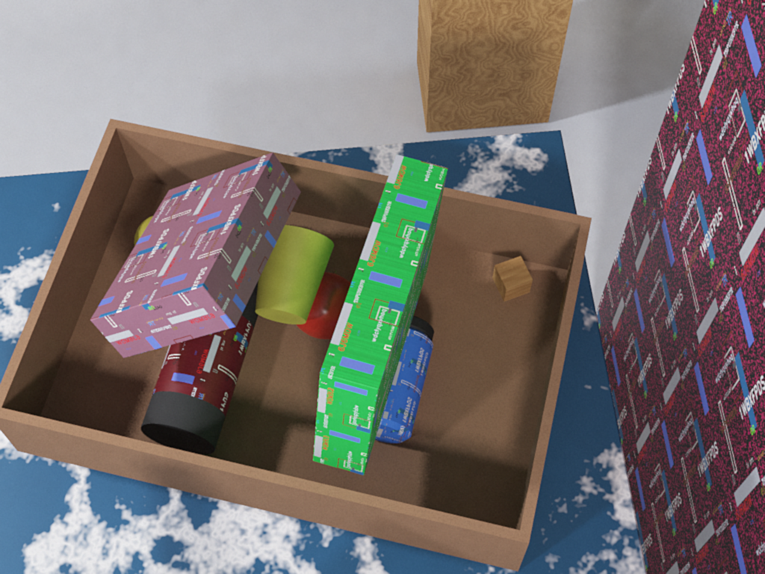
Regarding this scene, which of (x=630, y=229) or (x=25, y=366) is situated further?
(x=630, y=229)

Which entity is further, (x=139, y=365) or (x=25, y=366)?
(x=139, y=365)

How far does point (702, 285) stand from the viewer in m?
1.552

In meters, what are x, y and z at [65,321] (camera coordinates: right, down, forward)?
(-0.382, 0.042, 1.473)

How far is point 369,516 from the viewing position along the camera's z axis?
1324 mm

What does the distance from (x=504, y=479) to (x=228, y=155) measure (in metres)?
0.512

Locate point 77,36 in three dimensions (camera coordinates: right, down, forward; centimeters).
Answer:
(-63.5, -52.0, 254.4)

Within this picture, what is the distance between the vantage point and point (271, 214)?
1366 mm

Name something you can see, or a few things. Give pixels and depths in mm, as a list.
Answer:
- box (377,315): 1205 mm

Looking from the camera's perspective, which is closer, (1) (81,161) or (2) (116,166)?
(2) (116,166)

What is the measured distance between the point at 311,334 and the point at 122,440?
26.6 cm

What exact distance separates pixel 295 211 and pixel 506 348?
327mm

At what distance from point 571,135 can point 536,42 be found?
0.922 feet

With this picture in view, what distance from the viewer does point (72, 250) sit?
144.5 cm

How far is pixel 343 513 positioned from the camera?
1339 mm

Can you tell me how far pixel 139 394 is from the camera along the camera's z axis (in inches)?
57.85

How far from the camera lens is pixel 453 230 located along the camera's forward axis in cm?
152.4

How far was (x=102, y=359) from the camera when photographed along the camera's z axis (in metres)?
1.490
